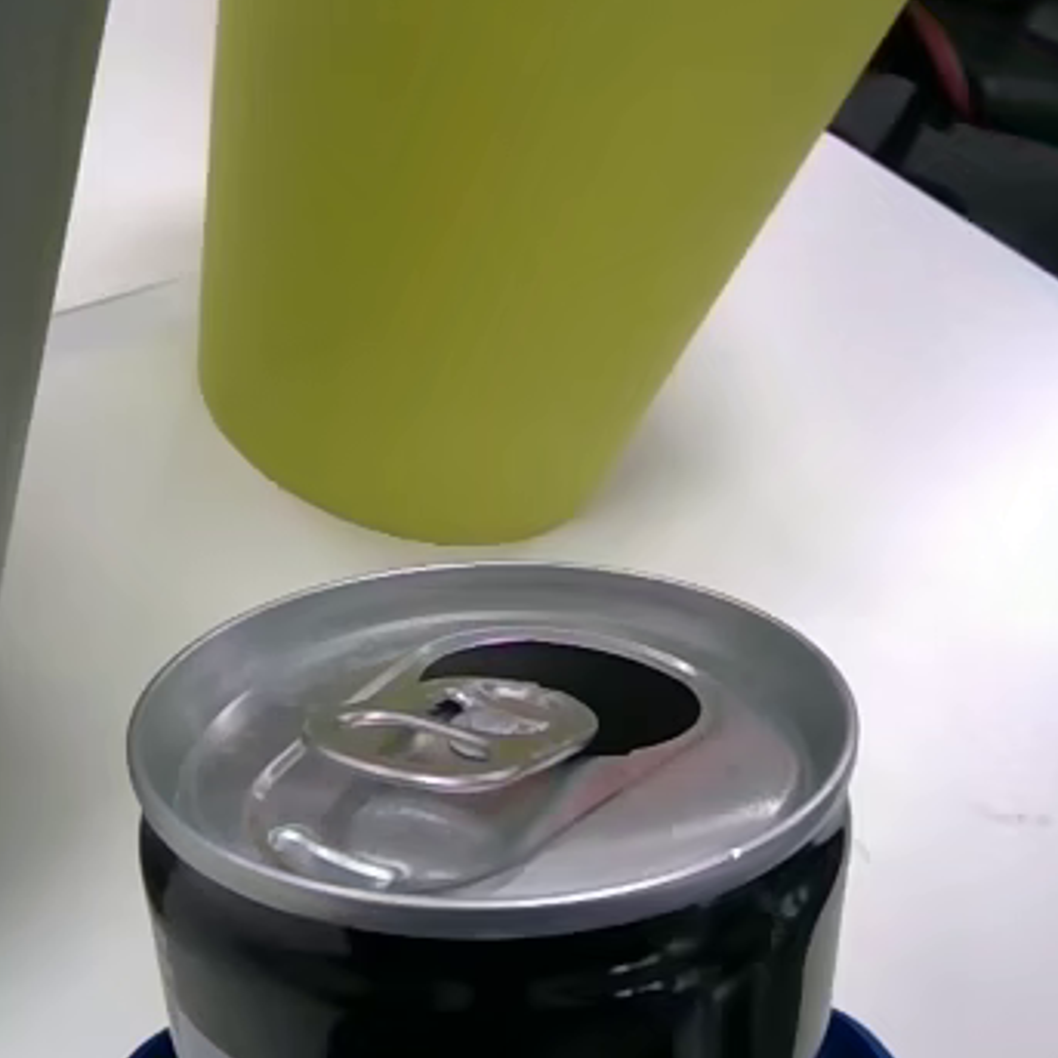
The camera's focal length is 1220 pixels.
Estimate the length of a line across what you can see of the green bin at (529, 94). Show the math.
True span ≈ 16.9 cm
Edge pixels: (216, 68), (841, 107)
Span in the image = sqrt((841 - 216)^2 + (107 - 68)^2) = 626 px
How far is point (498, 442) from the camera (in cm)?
37.2
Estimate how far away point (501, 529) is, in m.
0.406
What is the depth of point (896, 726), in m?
0.414
